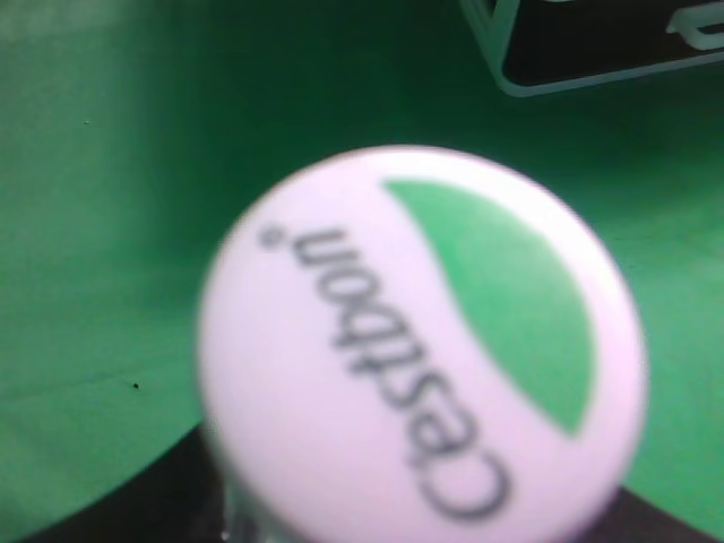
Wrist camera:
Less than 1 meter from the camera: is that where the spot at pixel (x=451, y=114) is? Yep.
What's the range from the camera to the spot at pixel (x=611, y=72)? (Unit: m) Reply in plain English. The camera is separated from the spot at pixel (x=611, y=72) by 0.458 meters.
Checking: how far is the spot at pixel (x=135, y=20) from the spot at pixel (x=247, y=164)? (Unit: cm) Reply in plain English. distance from the spot at pixel (x=135, y=20) to the spot at pixel (x=247, y=164) is roughly 19.5 centimeters
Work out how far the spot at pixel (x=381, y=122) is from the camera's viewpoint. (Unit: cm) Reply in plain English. In camera coordinates, the spot at pixel (x=381, y=122) has a depth of 45.4 centimeters.
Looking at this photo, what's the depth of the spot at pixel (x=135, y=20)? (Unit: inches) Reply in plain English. The depth of the spot at pixel (x=135, y=20) is 20.0 inches.
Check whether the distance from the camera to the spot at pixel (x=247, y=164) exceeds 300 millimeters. Yep.
